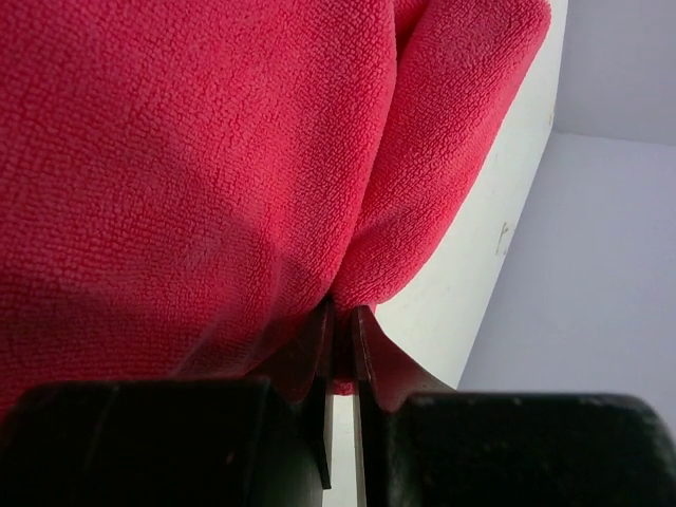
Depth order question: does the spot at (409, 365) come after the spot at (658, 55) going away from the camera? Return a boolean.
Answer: False
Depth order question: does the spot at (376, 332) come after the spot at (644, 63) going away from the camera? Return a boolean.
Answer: False
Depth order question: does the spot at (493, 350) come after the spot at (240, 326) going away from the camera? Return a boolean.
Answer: True
